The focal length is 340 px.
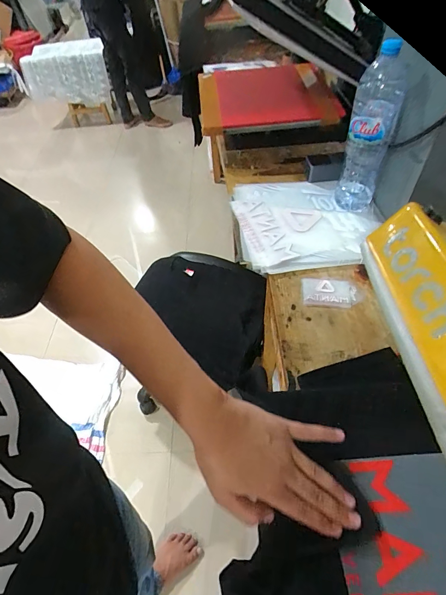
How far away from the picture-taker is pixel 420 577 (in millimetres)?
292

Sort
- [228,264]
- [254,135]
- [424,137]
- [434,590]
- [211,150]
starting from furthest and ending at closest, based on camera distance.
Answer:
[211,150] > [228,264] > [254,135] > [424,137] > [434,590]

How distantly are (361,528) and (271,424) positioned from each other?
0.405ft

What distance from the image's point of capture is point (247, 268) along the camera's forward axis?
1.158m

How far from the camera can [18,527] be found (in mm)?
200

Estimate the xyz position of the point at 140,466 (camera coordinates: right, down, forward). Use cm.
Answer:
(-29.8, 61.2, 121.7)

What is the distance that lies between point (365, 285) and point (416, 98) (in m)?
0.355

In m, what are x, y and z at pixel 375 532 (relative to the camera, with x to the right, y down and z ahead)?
(0.142, 0.219, 0.313)

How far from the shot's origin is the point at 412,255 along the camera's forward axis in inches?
6.91

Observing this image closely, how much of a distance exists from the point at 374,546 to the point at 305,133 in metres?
0.912

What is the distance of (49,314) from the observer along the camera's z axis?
57.98 inches

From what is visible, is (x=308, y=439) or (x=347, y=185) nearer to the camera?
(x=308, y=439)

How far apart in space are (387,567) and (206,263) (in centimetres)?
101.3

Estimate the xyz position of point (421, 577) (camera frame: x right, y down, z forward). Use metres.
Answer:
(0.172, 0.243, 0.292)

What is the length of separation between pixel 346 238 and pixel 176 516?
40.31 inches

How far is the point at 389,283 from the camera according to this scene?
7.22 inches

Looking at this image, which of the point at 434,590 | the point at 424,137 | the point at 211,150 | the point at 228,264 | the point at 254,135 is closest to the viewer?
the point at 434,590

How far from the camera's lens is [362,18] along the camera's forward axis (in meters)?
0.875

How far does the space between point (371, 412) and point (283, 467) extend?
0.271 metres

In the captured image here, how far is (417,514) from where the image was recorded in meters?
0.320

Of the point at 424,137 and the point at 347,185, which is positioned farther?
the point at 347,185

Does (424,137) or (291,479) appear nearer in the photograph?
(291,479)

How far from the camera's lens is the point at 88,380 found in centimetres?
138.0
